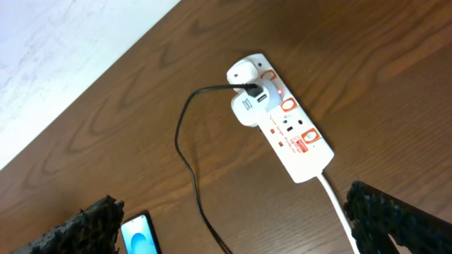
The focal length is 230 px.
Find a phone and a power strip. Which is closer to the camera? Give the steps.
Phone: pixel (137, 228), depth ≈ 43.8 cm
Power strip: pixel (267, 109), depth ≈ 31.5 cm
Depths: 31.5 < 43.8
Closer: power strip
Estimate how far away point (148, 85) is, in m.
0.481
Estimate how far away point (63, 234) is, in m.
0.066
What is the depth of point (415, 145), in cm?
28.6
